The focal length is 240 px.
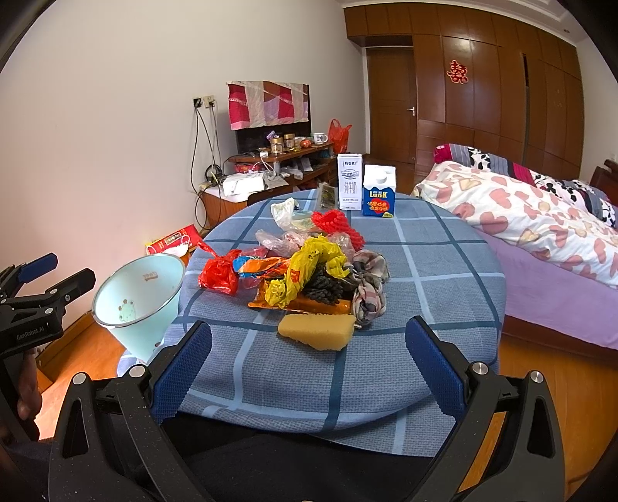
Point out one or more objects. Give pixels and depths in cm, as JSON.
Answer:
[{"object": "orange wrapper", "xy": [266, 268], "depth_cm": 29.4}, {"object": "yellow sponge", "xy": [316, 331], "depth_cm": 22.5}, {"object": "checked cloth scrap", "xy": [369, 285], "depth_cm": 27.9}, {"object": "round table", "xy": [444, 270], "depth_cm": 33.6}, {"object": "blue carton", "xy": [379, 193], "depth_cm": 49.3}, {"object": "red plastic bag", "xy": [218, 274], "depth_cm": 31.8}]

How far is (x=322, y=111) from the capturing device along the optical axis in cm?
252.4

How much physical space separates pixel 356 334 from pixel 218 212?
149.3 centimetres

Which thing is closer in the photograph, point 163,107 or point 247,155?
point 163,107

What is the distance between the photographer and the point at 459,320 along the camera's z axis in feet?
0.800

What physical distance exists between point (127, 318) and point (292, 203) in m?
0.463

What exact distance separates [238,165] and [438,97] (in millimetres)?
2774

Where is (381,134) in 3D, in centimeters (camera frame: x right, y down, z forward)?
(129.8, -206.4, 361.5)

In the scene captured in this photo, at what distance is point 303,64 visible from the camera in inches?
77.88

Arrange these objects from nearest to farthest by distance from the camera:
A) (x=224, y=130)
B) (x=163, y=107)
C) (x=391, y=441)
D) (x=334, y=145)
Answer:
1. (x=391, y=441)
2. (x=163, y=107)
3. (x=224, y=130)
4. (x=334, y=145)

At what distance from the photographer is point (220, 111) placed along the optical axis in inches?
57.36

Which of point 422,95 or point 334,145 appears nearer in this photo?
point 334,145

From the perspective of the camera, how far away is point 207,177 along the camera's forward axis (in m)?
1.553

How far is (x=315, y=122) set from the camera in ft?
8.098

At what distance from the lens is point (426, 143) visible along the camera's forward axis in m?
2.836

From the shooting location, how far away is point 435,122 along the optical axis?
101.26 inches

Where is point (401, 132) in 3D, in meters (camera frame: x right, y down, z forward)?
(1.585, -2.004, 3.349)

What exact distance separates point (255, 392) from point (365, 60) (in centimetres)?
455.7
